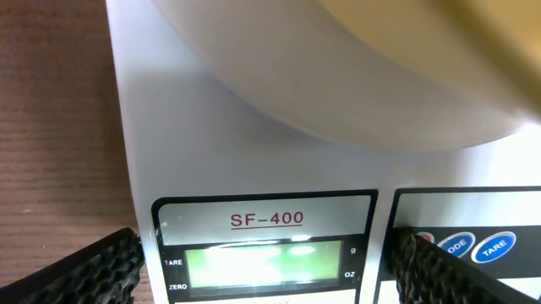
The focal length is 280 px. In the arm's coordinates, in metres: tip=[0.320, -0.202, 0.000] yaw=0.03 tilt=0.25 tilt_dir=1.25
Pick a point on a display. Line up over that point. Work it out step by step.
Display: pixel (265, 263)
Spot straight below the gripper: (270, 249)
Error right in the picture ≈ -0.002 m
Error up in the picture ≈ -0.002 m
Picture right, in the arm's axes = (cos(yaw), sin(yaw)) = (cos(0.03), sin(0.03)) = (1.000, 0.030)
Picture up, in the arm's axes = (-sin(yaw), cos(yaw)) = (-0.030, 1.000)
Move = error right · picture right + error up · picture up = -0.002 · (1.000, 0.030) + (-0.002) · (-0.030, 1.000) = (-0.002, -0.002) m
New position = tip + move = (0.320, -0.202) + (-0.002, -0.002) = (0.318, -0.204) m
Length of the move = √((-0.002)² + (-0.002)²) = 0.003 m
Lined up to begin with (within 0.02 m)? 0.003 < 0.02, so yes
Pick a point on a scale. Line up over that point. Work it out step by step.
Scale: pixel (269, 203)
Spot straight below the gripper: (270, 249)
Error right in the picture ≈ -0.001 m
Error up in the picture ≈ 0.021 m
Picture right, in the arm's axes = (cos(yaw), sin(yaw)) = (cos(0.03), sin(0.03)) = (1.000, 0.030)
Picture up, in the arm's axes = (-sin(yaw), cos(yaw)) = (-0.030, 1.000)
Move = error right · picture right + error up · picture up = -0.001 · (1.000, 0.030) + 0.021 · (-0.030, 1.000) = (-0.002, 0.021) m
New position = tip + move = (0.320, -0.202) + (-0.002, 0.021) = (0.318, -0.181) m
Length of the move = √((-0.002)² + 0.021²) = 0.021 m
Lined up to begin with (within 0.02 m)? 0.021 ≥ 0.02, so no
